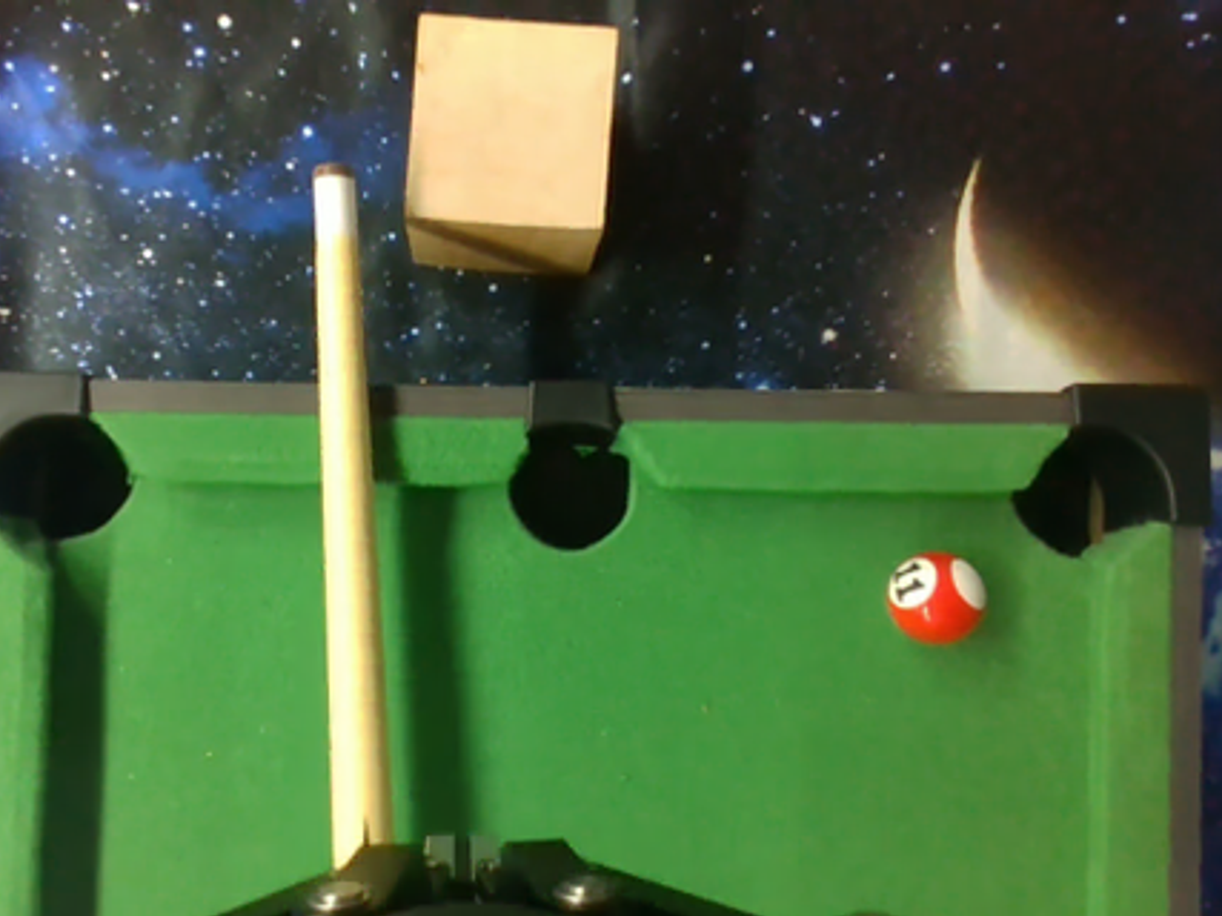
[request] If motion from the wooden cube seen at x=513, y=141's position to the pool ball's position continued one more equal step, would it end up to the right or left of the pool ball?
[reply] right
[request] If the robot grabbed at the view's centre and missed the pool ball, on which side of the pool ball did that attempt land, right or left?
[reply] left
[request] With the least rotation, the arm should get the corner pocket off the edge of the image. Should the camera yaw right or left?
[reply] left
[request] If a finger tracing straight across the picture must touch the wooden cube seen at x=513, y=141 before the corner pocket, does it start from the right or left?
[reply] left
